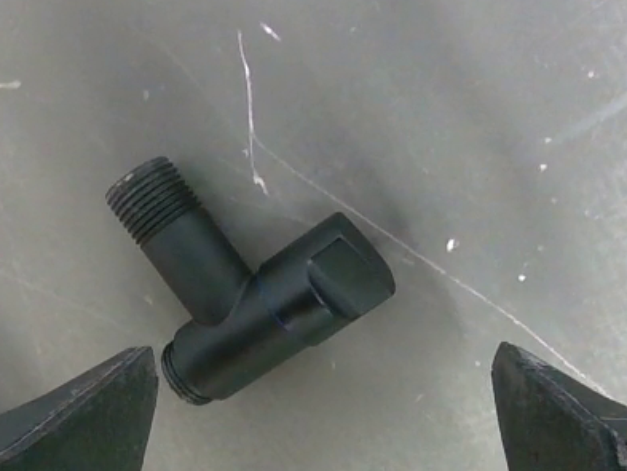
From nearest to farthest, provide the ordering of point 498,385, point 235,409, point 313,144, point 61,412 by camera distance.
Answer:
point 61,412 → point 498,385 → point 313,144 → point 235,409

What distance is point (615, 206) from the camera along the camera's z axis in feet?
0.505

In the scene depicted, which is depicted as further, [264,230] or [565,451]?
[264,230]

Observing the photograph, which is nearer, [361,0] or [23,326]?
[361,0]

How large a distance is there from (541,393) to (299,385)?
0.081m

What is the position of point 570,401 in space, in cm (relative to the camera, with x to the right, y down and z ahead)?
(4.3, 2.8, 10.3)

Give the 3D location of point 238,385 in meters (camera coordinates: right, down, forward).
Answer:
(-0.020, 0.039, 0.162)

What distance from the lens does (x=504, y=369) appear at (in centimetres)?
13.6

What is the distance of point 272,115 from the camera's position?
16.4cm

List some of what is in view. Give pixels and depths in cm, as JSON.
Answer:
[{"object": "black T-shaped connector", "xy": [246, 299], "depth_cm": 15.3}]

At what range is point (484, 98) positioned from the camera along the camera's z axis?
154 mm

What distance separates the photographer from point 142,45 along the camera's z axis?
16.5cm

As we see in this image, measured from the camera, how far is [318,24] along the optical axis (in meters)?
0.157

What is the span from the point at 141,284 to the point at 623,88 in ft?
0.446

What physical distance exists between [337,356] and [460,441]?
0.043 m

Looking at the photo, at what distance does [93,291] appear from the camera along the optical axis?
18.3cm

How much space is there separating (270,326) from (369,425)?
5.0 cm

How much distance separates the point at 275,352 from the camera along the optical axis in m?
0.155
